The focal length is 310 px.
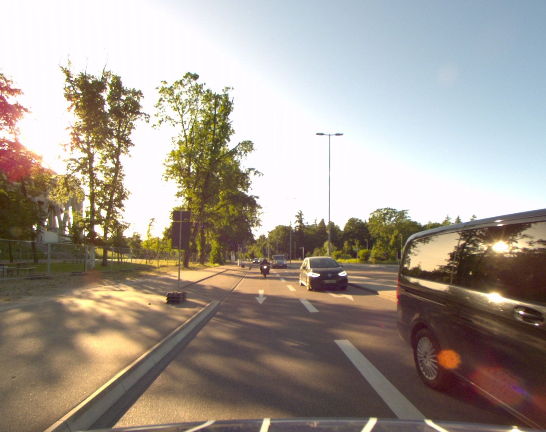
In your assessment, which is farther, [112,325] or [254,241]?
[254,241]

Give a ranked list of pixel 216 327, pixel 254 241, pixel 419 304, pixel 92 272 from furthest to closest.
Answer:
pixel 254 241 > pixel 92 272 > pixel 216 327 > pixel 419 304

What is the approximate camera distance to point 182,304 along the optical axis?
9758 millimetres

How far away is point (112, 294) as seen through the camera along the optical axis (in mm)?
12150

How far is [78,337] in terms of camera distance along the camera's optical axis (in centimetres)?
574

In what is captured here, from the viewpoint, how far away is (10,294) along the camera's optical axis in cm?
1102

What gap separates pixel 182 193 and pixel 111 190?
816cm

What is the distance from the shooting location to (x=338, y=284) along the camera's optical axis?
1405 cm

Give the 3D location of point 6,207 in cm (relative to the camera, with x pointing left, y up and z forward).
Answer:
(2401, 69, 2822)

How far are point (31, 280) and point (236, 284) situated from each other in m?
11.2

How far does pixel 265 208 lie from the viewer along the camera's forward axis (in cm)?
6248

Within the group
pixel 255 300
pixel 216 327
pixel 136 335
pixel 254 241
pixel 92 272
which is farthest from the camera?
pixel 254 241

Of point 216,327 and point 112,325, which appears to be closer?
point 112,325

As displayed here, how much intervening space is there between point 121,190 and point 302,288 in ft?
69.8

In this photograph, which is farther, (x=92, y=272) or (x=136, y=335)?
(x=92, y=272)

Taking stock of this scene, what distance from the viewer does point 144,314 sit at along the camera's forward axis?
8.30 meters

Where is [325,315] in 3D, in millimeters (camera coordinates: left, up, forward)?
(-1470, -2816, 8603)

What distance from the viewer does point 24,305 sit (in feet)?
30.3

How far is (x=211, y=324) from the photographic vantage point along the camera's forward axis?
7901 millimetres

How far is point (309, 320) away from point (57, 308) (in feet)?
24.0

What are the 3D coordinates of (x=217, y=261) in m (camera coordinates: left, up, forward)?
(10.23, -8.25, 56.20)

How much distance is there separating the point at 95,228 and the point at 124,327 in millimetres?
25224

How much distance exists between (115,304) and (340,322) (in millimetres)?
7257
